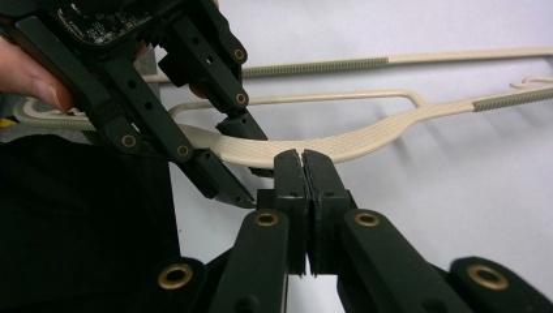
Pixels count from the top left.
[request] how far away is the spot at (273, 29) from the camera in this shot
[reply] About 25.2 cm.
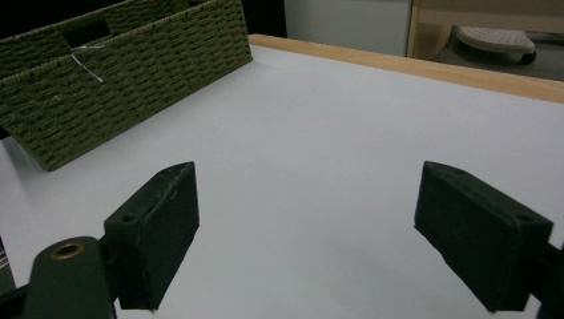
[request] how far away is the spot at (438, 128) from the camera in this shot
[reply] About 32.0 cm.
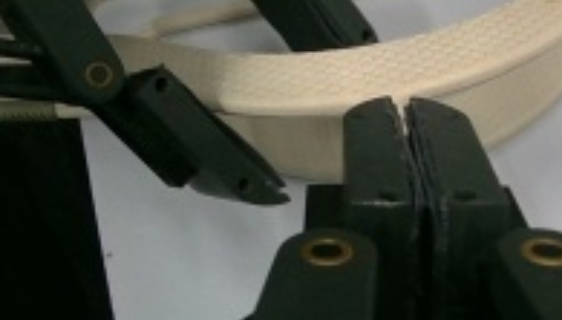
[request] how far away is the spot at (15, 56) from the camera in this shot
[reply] About 10.0 cm.
